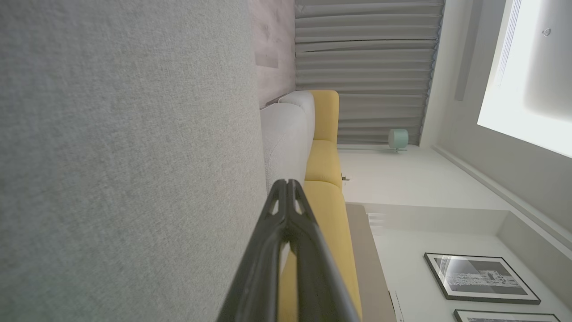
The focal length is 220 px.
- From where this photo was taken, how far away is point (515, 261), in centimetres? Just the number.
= 161.3
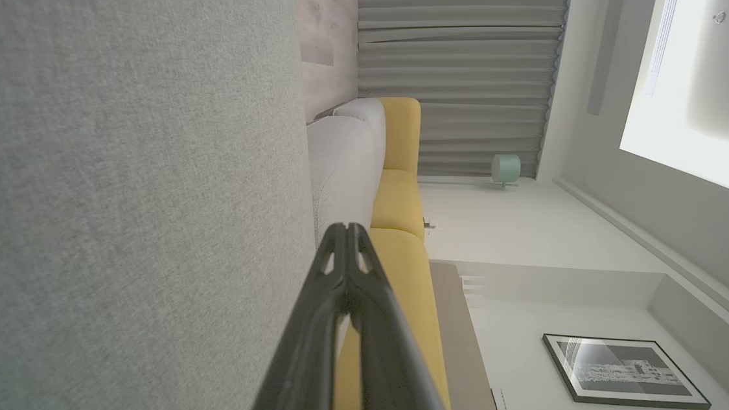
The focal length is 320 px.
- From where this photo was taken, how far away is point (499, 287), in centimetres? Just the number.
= 210.6
